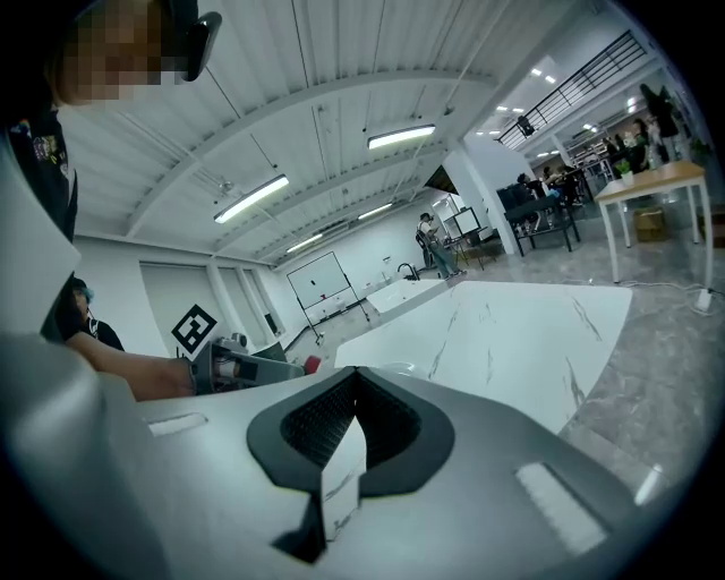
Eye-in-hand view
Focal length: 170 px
Quick one: depth of the spot at pixel (350,182)? Report lengths in m. Round it. Format: JSON
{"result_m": 3.5}
Depth estimate for the spot at pixel (453,349), please. Report lengths in m. Round it. Format: JSON
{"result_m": 0.4}
Tell which is farther away: the spot at pixel (249,228) or the spot at pixel (317,220). Format: JSON
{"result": "spot at pixel (317,220)"}
